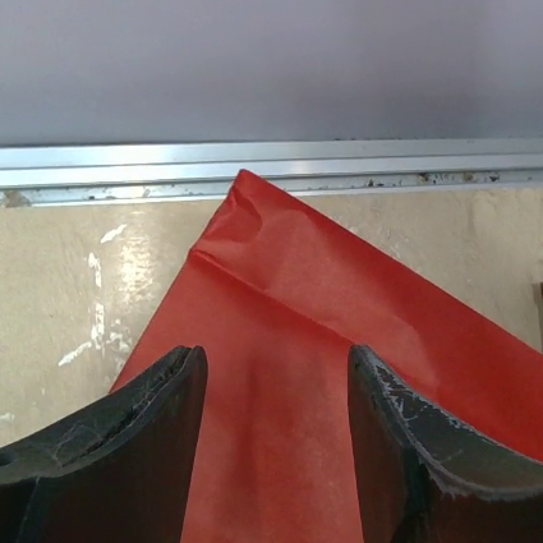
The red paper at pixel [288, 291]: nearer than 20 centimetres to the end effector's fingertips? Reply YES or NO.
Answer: YES
